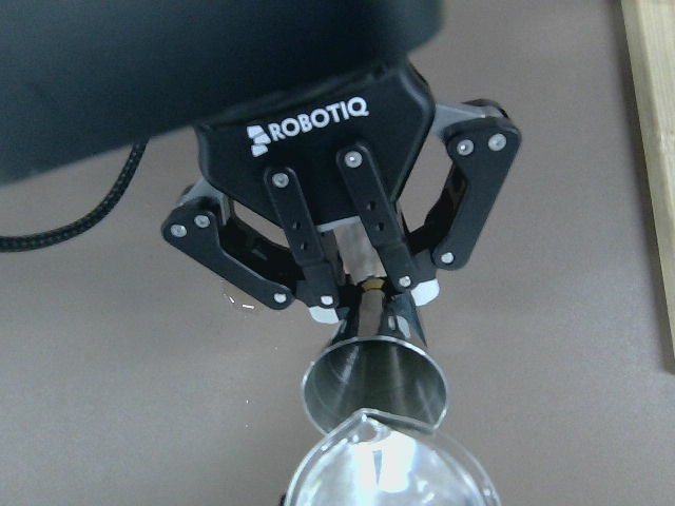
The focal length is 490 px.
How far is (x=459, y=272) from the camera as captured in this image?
0.317m

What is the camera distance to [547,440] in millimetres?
313

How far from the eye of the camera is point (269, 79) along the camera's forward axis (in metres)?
0.064

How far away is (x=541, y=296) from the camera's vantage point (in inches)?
12.25

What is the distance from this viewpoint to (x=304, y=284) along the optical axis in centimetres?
17.6

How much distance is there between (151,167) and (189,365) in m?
0.140

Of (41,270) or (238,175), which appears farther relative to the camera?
(41,270)

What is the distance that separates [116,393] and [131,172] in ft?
0.709

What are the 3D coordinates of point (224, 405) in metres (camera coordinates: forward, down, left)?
(0.336, 0.106, 0.079)

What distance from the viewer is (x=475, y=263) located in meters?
0.315

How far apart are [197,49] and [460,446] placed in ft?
1.015

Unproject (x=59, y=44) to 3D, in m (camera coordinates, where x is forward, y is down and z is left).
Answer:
(0.062, -0.027, 0.036)

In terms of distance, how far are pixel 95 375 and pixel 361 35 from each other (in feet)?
1.159

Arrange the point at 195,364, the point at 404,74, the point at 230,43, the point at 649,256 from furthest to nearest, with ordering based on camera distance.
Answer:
the point at 195,364
the point at 649,256
the point at 404,74
the point at 230,43

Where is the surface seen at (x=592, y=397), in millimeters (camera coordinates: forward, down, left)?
(309, 93, -161)

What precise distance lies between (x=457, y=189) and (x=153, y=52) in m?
0.111

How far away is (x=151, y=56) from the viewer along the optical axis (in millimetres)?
63

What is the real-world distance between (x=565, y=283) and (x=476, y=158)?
0.204 m

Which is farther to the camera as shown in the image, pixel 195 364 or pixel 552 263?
pixel 195 364

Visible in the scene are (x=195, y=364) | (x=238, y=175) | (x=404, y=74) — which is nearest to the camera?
(x=404, y=74)

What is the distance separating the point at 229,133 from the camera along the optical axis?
0.142 metres

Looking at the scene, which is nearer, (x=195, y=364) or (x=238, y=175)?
(x=238, y=175)

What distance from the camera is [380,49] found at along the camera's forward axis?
0.063 meters
